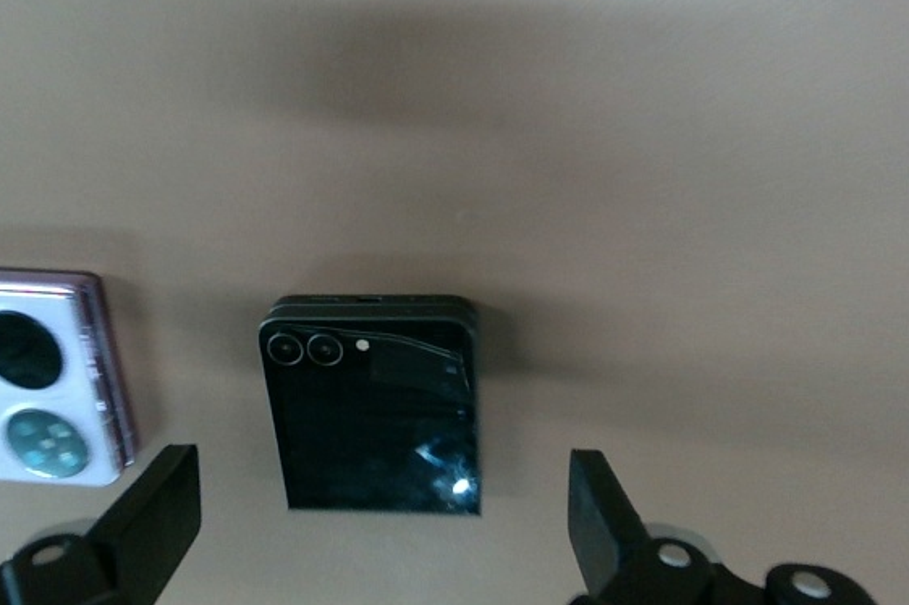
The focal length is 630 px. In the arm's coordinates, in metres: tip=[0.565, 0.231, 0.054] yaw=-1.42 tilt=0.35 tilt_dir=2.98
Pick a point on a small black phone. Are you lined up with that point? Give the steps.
Small black phone: pixel (372, 384)
Spot straight below the gripper: (407, 362)
Gap right in the image ≈ -0.013 m
Gap up in the image ≈ -0.009 m
Image right, in the arm's axes = (cos(yaw), sin(yaw)) = (cos(-1.42), sin(-1.42)) = (0.150, -0.989)
Image up, in the arm's axes = (-sin(yaw), cos(yaw)) = (0.989, 0.150)
Move = gap right × image right + gap up × image up = -0.013 × (0.150, -0.989) + (-0.009) × (0.989, 0.150) = (-0.011, 0.012) m
Goal = tip + move = (0.565, 0.231) + (-0.011, 0.012) = (0.554, 0.243) m
Distance to move = √((-0.011)² + 0.012²) = 0.016 m
Lined up (within 0.02 m)? 0.016 < 0.02, so yes
